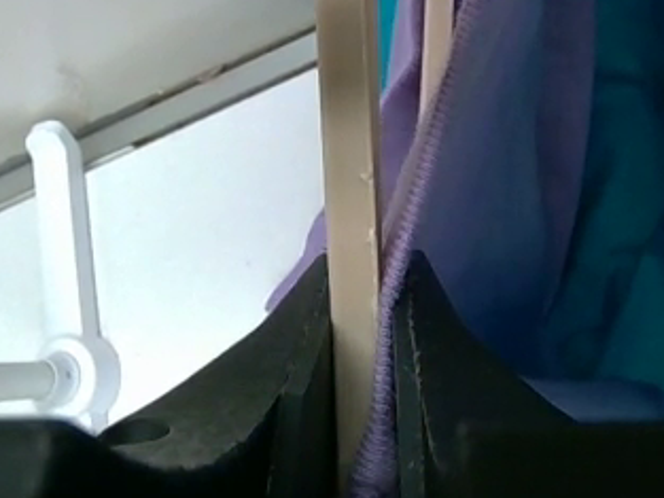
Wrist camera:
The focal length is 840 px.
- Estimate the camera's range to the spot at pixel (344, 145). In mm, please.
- Roughly 110 millimetres
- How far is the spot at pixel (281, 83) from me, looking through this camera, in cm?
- Roughly 58.4 centimetres
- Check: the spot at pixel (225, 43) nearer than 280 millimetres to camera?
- No
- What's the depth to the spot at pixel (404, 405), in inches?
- Roughly 3.8 inches
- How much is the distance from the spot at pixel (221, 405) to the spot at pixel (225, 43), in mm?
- Roughly 533 millimetres
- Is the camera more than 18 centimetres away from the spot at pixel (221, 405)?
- No
